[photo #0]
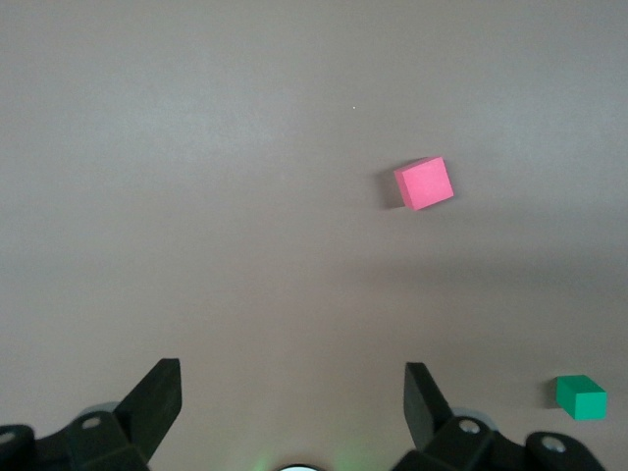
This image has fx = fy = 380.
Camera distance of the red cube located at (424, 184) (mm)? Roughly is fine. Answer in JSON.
{"result_mm": 533}

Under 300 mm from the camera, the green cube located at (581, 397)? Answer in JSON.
{"result": false}

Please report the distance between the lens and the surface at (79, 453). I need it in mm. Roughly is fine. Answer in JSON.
{"result_mm": 91}

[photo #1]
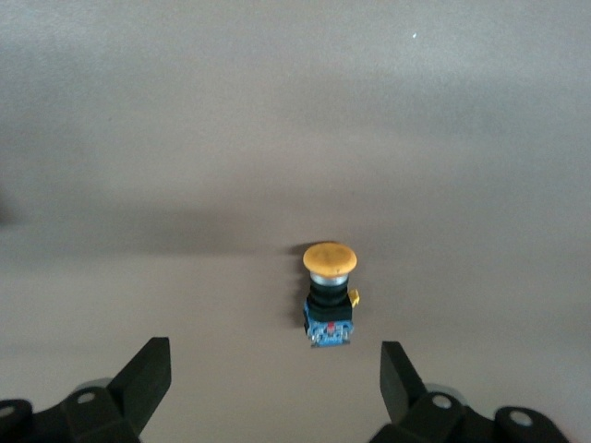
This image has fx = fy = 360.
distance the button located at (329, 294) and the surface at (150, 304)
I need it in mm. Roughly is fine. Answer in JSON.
{"result_mm": 141}

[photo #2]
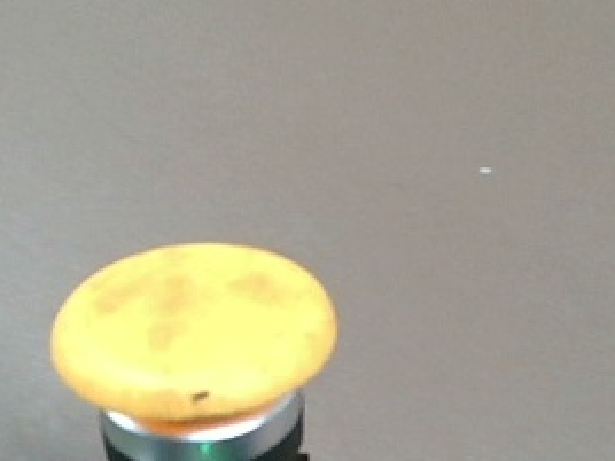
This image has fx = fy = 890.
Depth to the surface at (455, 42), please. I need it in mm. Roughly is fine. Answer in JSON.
{"result_mm": 312}

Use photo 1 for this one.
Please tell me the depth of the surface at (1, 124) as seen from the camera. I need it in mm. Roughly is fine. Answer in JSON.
{"result_mm": 218}

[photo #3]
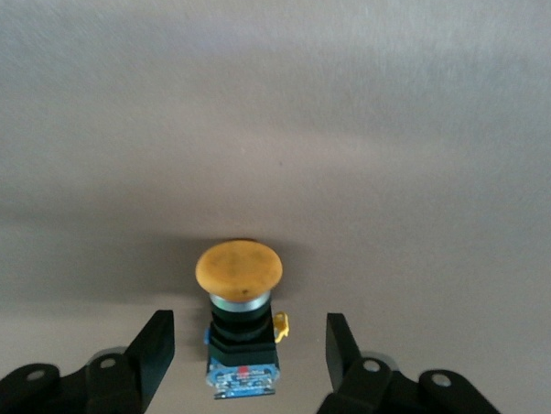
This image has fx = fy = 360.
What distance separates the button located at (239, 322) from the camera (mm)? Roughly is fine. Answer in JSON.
{"result_mm": 162}

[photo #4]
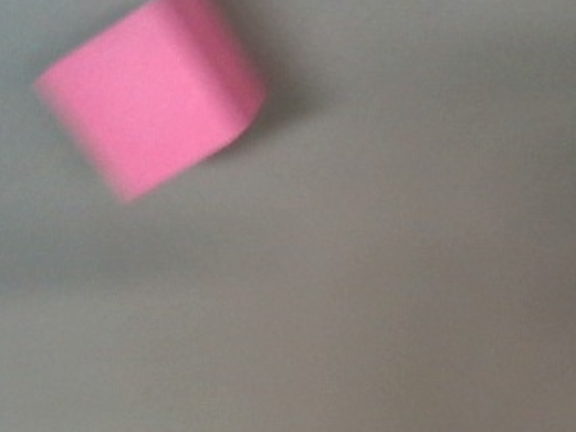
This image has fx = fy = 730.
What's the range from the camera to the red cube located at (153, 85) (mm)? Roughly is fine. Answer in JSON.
{"result_mm": 304}

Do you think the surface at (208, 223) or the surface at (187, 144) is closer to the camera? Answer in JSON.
{"result": "surface at (187, 144)"}

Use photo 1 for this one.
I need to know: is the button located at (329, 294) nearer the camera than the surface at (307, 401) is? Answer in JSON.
{"result": true}

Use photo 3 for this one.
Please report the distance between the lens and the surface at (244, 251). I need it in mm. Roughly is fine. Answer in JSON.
{"result_mm": 164}

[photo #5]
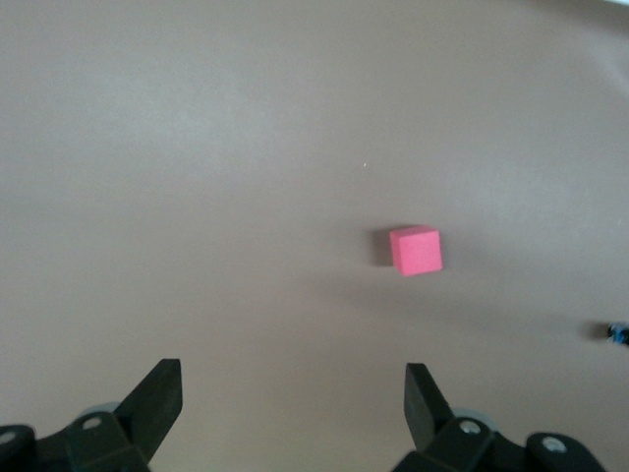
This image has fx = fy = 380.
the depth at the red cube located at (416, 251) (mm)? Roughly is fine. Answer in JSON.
{"result_mm": 558}

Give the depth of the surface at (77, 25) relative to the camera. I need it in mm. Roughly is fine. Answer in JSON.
{"result_mm": 548}

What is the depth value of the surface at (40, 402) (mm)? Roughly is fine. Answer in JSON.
{"result_mm": 644}

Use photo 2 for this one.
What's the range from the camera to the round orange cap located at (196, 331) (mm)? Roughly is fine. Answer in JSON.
{"result_mm": 120}

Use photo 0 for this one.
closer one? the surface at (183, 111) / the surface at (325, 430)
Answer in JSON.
{"result": "surface at (183, 111)"}

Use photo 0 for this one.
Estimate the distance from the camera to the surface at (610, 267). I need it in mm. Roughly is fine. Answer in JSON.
{"result_mm": 616}

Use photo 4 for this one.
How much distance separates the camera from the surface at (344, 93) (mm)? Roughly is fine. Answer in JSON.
{"result_mm": 356}

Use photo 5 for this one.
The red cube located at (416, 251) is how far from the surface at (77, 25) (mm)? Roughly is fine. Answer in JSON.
{"result_mm": 593}

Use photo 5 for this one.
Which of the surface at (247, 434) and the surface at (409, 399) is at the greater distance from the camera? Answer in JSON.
{"result": "surface at (247, 434)"}

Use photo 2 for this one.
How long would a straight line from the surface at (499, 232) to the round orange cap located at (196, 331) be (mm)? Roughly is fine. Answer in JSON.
{"result_mm": 174}

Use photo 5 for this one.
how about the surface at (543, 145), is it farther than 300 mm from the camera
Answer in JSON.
{"result": true}

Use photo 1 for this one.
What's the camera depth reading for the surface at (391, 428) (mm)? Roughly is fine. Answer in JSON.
{"result_mm": 85}

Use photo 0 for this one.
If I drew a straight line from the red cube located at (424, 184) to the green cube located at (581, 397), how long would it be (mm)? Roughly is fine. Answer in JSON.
{"result_mm": 440}

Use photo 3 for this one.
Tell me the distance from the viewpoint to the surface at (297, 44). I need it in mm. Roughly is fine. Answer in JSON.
{"result_mm": 141}

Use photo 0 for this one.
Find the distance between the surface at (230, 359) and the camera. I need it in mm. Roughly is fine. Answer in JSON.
{"result_mm": 657}

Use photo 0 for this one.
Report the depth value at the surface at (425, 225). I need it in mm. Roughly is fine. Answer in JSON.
{"result_mm": 606}

